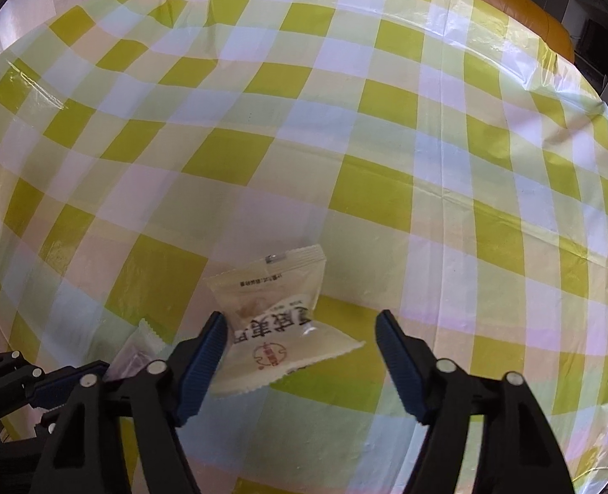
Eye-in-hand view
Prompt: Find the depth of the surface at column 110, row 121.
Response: 20 centimetres

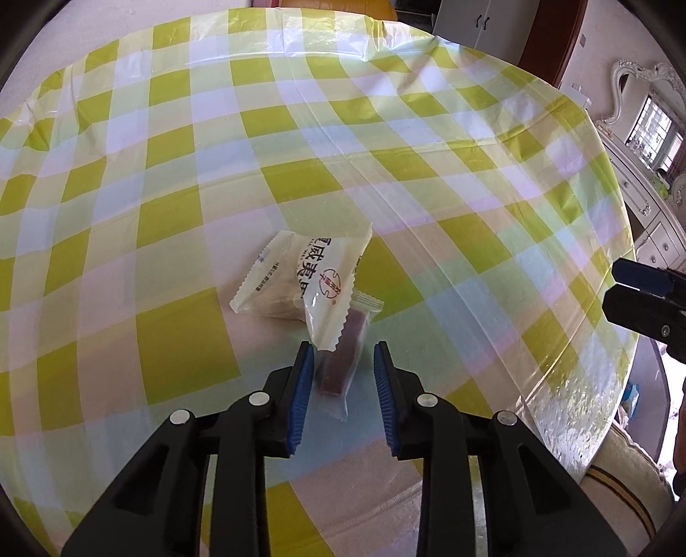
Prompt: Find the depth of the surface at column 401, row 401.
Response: 8 centimetres

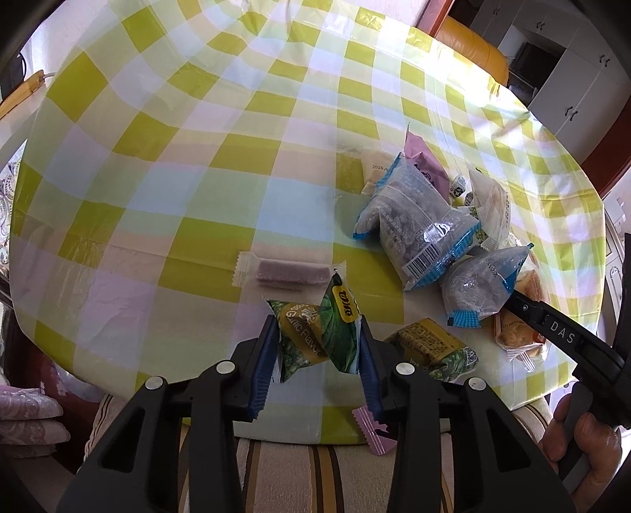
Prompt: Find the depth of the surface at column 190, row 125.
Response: 20 centimetres

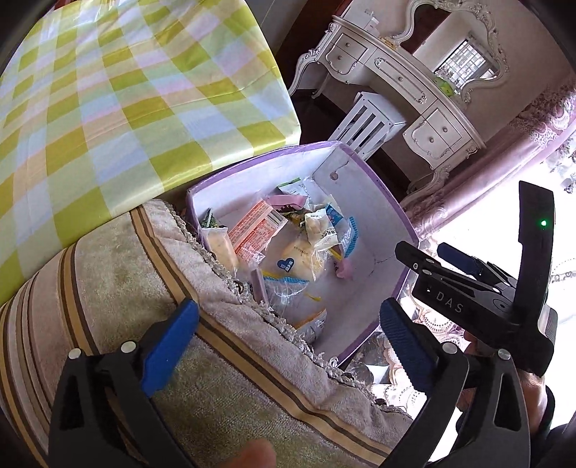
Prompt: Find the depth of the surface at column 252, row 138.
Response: 24 centimetres

